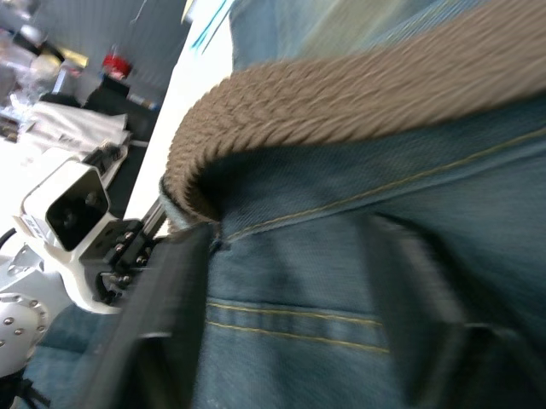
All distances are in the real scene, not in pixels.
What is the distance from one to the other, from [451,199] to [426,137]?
0.02 m

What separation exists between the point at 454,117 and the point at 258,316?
89 millimetres

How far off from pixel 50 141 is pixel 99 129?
0.15m

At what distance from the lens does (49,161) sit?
0.18m

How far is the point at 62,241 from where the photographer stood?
181mm

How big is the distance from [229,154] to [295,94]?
1.02 inches

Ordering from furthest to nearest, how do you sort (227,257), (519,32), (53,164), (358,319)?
(53,164), (227,257), (358,319), (519,32)

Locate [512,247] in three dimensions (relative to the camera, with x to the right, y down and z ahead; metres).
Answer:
(0.052, 0.010, 0.072)

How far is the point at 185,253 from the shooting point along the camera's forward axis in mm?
77

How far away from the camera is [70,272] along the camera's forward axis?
0.649 ft

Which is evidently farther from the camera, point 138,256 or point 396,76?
point 138,256

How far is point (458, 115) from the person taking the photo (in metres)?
0.08

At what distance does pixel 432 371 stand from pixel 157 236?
0.621 feet

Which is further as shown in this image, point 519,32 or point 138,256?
point 138,256

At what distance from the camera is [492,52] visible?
0.07m

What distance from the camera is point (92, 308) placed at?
0.21m

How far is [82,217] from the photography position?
189 mm

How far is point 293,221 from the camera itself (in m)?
0.12

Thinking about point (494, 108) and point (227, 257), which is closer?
point (494, 108)

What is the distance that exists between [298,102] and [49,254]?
17.7 cm

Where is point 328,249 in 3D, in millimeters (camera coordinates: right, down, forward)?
(17, 15, 103)

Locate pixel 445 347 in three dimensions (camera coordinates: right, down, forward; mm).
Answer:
(31, 27, 59)

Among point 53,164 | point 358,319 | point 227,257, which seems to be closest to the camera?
point 358,319
